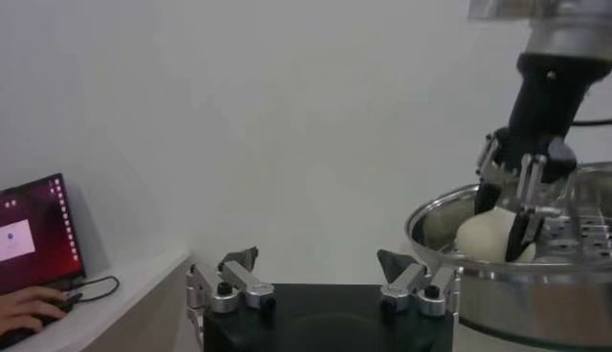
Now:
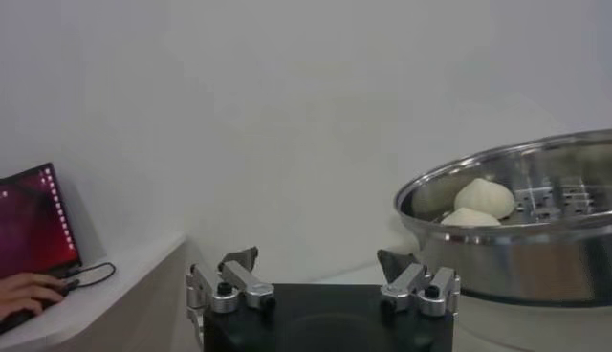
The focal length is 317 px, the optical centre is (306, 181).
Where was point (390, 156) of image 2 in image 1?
[399, 177]
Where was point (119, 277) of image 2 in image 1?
[122, 292]
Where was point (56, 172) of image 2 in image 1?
[65, 183]
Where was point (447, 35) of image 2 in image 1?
[459, 58]
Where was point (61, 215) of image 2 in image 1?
[68, 226]
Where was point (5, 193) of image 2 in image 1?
[13, 202]
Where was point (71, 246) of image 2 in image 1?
[75, 257]
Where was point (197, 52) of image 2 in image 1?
[209, 68]
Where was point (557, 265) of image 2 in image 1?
[579, 308]
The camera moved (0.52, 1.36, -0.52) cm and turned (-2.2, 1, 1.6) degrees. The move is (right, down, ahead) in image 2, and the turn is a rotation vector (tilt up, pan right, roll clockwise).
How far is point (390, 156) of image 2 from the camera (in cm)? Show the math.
Same point in image 1: (399, 177)
Lens distortion: small
Without the rotation = (399, 177) rotated by (2.2, -1, -1.6) degrees = (393, 162)
Shift in y = 162 − 156 = 6 px, too small to triangulate
Depth ≈ 68.4 cm
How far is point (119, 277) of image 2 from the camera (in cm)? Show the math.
Same point in image 1: (122, 292)
Lens distortion: small
Without the rotation = (122, 292) rotated by (2.2, -1, -1.6) degrees = (120, 285)
Shift in y = 285 − 277 = 8 px, too small to triangulate
Depth ≈ 56.1 cm
